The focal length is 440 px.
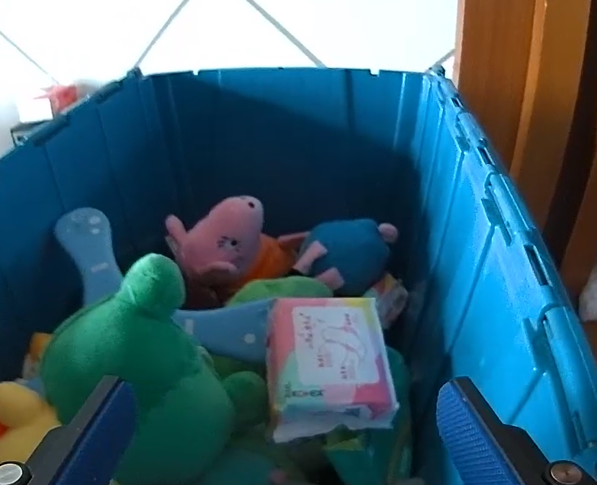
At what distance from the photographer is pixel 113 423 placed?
0.317 feet

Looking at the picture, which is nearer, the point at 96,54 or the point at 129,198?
the point at 129,198

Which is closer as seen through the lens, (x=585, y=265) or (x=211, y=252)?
(x=211, y=252)

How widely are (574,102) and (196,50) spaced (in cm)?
69.5

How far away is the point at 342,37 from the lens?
29.59 inches

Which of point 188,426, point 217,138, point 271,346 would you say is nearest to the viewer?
point 188,426

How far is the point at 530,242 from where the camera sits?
7.64 inches

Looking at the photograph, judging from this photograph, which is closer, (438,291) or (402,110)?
(438,291)

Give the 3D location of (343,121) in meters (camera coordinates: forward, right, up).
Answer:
(0.549, 0.058, 0.155)

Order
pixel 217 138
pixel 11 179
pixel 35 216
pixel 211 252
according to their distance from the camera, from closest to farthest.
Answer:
pixel 11 179, pixel 35 216, pixel 211 252, pixel 217 138

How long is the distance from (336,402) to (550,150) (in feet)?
2.075

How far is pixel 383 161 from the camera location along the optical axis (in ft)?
1.864

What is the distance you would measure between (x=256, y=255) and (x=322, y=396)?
0.911ft

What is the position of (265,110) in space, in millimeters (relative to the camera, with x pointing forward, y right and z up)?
(557, -42, 171)

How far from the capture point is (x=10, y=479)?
2.45 inches

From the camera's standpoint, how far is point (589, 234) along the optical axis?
723 millimetres

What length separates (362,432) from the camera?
24.7 cm

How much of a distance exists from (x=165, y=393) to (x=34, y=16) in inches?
38.00

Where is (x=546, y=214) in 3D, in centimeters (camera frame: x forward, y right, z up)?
(72.3, 45.4, 5.4)

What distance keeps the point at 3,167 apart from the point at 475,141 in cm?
37.7

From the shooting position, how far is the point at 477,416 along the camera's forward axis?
0.302 feet

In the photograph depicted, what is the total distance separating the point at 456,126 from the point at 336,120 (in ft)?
0.738

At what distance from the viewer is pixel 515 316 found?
0.600 ft
